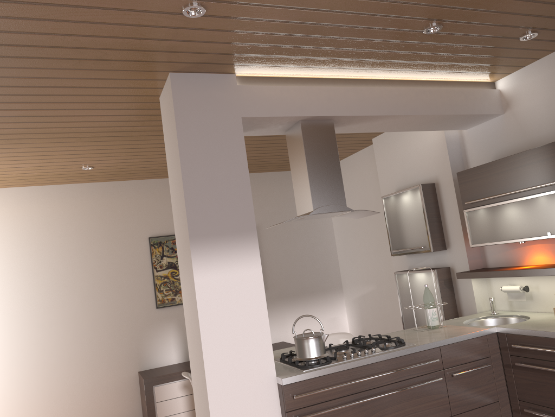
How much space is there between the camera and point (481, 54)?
3157 millimetres

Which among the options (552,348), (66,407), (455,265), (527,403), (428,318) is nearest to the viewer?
(552,348)

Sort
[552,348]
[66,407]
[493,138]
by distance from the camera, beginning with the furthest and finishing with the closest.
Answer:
[66,407]
[493,138]
[552,348]

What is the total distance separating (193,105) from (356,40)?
998 millimetres

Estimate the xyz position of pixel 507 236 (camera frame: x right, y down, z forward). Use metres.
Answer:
(1.63, 0.20, 3.42)

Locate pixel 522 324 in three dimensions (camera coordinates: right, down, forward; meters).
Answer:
(1.64, 0.78, 3.21)

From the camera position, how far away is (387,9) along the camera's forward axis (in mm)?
2395

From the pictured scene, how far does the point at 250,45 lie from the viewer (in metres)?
2.58

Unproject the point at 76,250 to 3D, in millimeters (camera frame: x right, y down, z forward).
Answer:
(-2151, 444, 5149)

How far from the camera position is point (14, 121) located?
10.5 feet

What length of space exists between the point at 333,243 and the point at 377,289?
1009 mm

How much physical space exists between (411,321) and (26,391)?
12.6 ft

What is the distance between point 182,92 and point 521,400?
2892 millimetres

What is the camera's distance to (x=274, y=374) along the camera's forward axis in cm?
272

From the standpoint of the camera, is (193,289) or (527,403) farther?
(527,403)

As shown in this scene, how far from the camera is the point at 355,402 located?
2755 millimetres

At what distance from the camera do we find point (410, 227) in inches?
173

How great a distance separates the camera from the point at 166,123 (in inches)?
117

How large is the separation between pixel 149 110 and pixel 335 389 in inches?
85.8

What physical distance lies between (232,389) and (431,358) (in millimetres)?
1285

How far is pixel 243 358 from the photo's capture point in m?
2.67

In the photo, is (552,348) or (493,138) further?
(493,138)

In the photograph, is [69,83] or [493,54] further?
[493,54]
